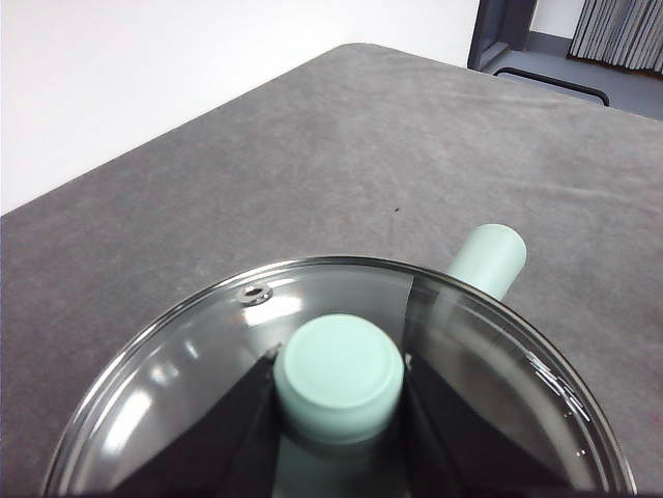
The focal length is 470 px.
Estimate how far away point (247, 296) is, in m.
0.183
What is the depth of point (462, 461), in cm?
7.4
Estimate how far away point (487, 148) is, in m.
0.548
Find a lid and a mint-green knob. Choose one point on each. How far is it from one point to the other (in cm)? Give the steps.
Lid: at (169, 376), depth ≈ 16.3 cm
Mint-green knob: at (339, 365), depth ≈ 10.9 cm
Offset across the image ≈ 6.1 cm
Depth offset = 16.3 - 10.9 = 5.4 cm
Straight-line distance = √(offset across the image² + depth offset²) = √(6.1² + 5.4²) = 8.1 cm
